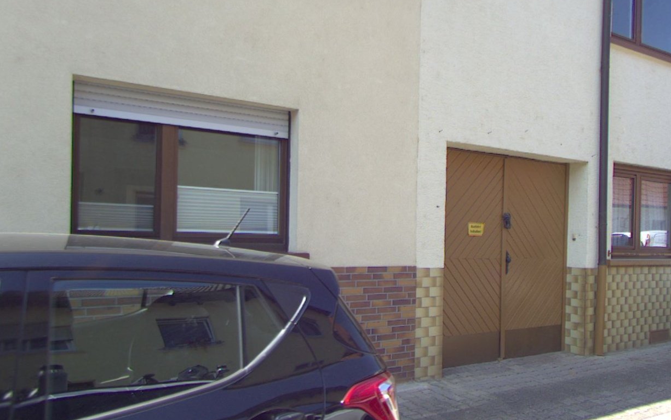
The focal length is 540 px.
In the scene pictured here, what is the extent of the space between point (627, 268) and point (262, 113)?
19.1ft

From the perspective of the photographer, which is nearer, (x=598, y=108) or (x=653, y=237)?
(x=598, y=108)

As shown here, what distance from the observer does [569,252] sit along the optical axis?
728 centimetres

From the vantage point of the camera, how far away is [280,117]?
198 inches

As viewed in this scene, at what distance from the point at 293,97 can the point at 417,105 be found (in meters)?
1.45

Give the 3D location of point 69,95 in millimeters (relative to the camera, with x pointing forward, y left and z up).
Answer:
(4101, 2017, 831)

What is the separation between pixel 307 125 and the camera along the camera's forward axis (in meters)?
5.02

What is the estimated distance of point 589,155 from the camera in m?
7.25

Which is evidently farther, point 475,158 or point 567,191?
point 567,191

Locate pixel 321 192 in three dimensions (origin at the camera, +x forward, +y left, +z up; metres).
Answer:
(5.10, 0.13, 0.16)

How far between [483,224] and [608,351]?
2.52 meters

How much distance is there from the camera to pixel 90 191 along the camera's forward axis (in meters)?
7.62

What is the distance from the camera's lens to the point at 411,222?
5636 millimetres

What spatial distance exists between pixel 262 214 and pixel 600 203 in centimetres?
470

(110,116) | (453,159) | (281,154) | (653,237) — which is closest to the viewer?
(110,116)

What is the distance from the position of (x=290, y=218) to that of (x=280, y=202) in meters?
0.17

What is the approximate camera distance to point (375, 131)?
5422mm

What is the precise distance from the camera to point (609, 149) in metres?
7.52

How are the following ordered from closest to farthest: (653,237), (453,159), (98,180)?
(453,159), (98,180), (653,237)

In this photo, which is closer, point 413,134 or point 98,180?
point 413,134

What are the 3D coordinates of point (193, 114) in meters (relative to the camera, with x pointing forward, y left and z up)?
(4.61, 1.21, 0.78)

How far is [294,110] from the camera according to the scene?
495 cm

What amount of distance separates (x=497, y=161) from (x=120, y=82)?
4.47 metres
